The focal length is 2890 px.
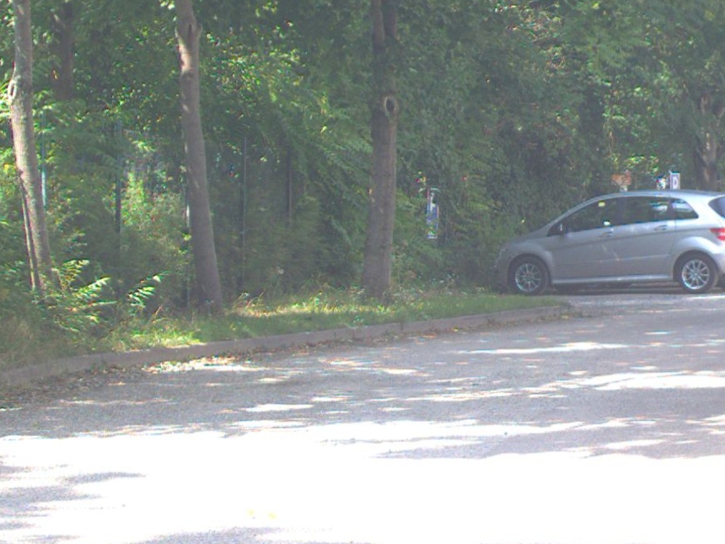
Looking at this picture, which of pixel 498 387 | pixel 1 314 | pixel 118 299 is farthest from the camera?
pixel 118 299

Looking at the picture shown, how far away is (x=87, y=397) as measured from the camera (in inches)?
817

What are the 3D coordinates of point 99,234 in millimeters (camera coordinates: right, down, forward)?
(-2432, -353, 26901)

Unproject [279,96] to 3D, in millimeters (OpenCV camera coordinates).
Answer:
(-1158, -2429, 40380)

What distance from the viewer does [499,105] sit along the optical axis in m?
44.4

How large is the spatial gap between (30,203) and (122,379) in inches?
145

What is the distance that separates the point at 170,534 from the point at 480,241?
3207cm

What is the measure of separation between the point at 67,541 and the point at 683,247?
31852mm

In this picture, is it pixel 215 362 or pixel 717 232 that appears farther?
pixel 717 232

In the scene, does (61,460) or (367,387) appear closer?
(61,460)

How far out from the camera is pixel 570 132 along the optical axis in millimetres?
48086

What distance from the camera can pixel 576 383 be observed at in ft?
70.6

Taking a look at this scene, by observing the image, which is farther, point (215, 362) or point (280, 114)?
point (280, 114)

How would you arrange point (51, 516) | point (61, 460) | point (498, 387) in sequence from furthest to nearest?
point (498, 387) > point (61, 460) > point (51, 516)

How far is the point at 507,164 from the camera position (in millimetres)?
47259

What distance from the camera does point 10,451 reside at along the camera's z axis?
16.9 meters

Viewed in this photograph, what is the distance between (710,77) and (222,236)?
2876cm

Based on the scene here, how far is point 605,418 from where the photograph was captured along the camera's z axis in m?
18.8

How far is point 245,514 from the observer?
45.8ft

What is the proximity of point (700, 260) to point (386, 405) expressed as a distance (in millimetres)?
24430

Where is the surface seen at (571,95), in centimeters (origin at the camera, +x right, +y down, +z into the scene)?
(323, -271, 4457)

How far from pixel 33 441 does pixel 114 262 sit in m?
10.3

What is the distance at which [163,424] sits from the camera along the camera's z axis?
18.6 m
